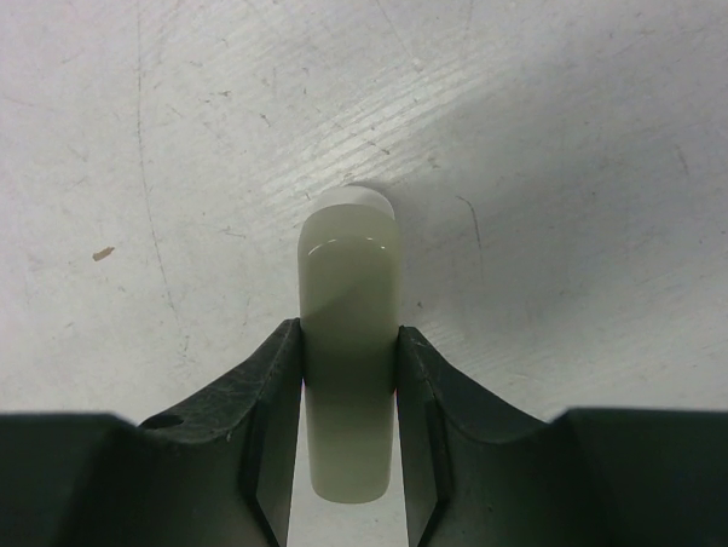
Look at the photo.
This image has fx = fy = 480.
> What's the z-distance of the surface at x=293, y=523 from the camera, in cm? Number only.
22.4
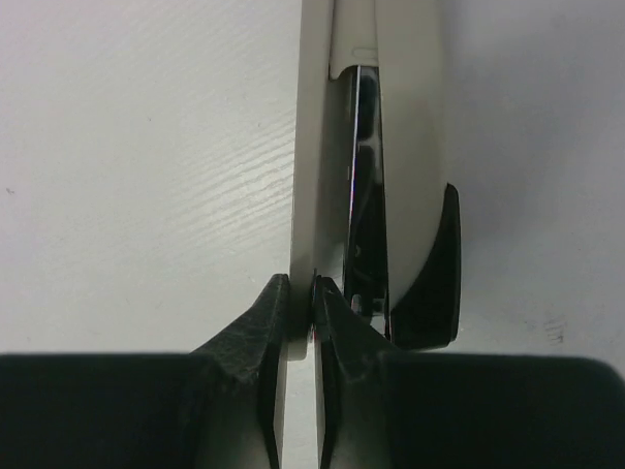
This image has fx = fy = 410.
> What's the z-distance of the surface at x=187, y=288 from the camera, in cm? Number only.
19.0
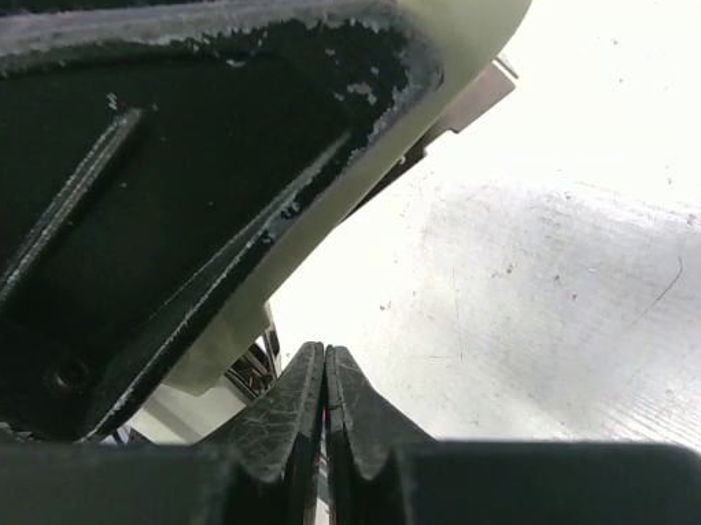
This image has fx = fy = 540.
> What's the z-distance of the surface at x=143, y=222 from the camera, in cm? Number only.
7.4
